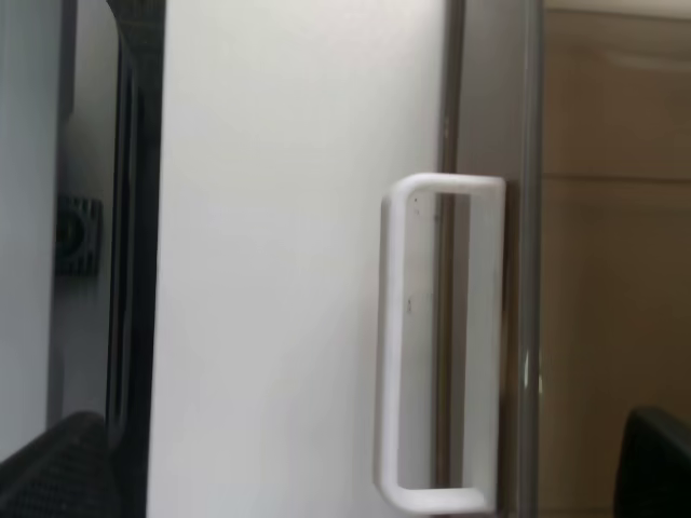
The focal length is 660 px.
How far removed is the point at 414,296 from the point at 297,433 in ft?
0.23

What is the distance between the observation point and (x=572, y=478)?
0.886 feet

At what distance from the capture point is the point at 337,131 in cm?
25.6

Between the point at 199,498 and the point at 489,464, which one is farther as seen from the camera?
the point at 199,498

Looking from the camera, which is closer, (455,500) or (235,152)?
(455,500)

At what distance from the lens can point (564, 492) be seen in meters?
0.27

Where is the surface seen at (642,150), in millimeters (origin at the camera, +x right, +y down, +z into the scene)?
(123, -46, 276)

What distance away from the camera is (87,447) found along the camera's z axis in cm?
10.4

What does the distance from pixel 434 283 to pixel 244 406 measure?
0.09 m

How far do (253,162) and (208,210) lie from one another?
25 mm

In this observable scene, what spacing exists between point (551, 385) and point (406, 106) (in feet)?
0.42

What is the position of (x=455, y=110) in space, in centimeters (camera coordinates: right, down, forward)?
(4.1, -5.7, 25.0)

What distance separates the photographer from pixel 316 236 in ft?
0.84

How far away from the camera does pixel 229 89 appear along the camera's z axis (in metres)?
0.25

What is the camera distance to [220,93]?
24.9cm

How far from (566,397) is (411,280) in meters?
0.08

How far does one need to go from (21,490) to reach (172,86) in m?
0.18

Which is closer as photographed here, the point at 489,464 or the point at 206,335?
the point at 489,464

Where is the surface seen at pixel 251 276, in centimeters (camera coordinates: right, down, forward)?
(-3.7, 0.6, 25.2)

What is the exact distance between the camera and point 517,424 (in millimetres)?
178

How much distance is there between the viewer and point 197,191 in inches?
9.80
